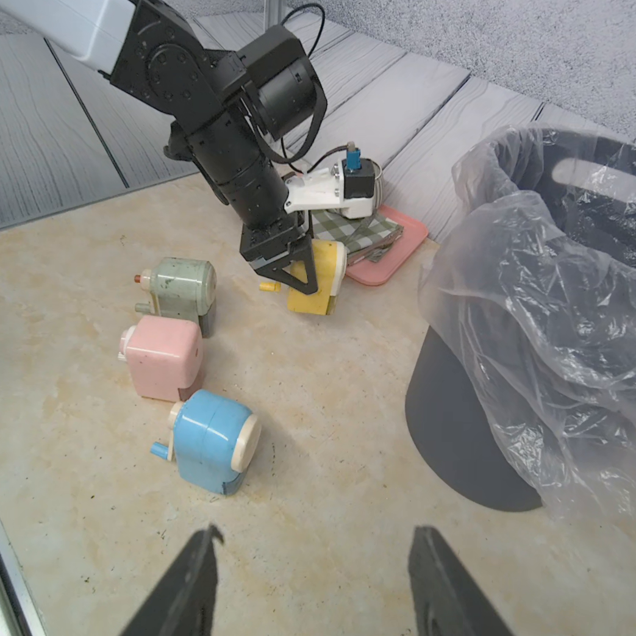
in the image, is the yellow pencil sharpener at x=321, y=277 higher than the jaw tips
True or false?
True
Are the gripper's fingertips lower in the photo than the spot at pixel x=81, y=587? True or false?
False
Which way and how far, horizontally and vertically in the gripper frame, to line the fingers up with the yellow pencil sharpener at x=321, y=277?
0.1 cm to the left and 9.2 cm down
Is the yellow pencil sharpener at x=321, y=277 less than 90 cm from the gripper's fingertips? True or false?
True
